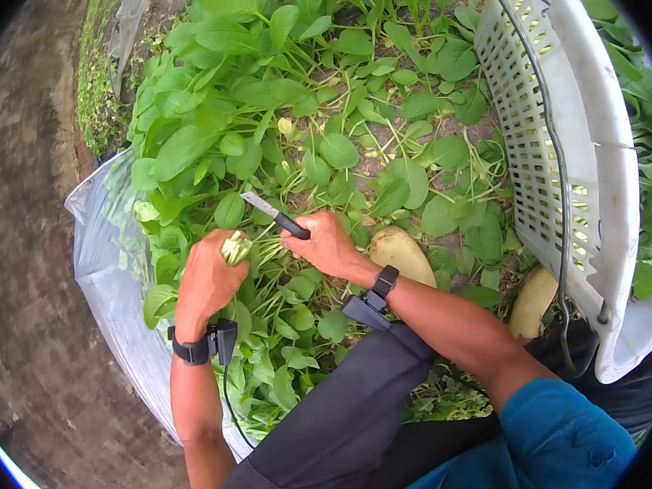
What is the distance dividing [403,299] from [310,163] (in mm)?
261

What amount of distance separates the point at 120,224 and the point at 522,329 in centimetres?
134.9

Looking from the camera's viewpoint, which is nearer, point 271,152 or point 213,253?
point 213,253

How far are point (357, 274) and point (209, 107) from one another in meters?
0.334

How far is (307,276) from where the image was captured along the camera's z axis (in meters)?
0.462

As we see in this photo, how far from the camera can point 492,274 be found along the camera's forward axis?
37.5cm

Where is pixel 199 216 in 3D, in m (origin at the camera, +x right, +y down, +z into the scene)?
(-0.310, -0.069, 0.557)

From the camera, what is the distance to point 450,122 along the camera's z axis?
32.6 cm

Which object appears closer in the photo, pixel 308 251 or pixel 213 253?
pixel 213 253

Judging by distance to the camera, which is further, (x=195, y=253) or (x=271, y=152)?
(x=271, y=152)

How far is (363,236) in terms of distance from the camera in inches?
17.84

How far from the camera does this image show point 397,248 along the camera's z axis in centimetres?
40.4

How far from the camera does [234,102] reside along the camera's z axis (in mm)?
320

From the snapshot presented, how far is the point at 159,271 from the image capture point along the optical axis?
35.9 centimetres

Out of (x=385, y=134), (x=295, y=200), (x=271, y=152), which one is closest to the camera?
(x=385, y=134)

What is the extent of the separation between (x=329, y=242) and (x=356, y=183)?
0.448 ft

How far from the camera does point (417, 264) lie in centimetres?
40.1

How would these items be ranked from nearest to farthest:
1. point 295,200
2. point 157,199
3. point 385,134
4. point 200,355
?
1. point 200,355
2. point 157,199
3. point 385,134
4. point 295,200

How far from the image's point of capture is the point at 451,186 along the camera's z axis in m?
0.359

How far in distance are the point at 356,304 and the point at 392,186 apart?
19.6 centimetres

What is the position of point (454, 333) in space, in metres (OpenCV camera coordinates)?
(0.163, 0.112, 0.271)

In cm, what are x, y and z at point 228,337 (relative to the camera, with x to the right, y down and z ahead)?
(-13.3, 12.9, 31.0)

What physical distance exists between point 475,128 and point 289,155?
0.349m
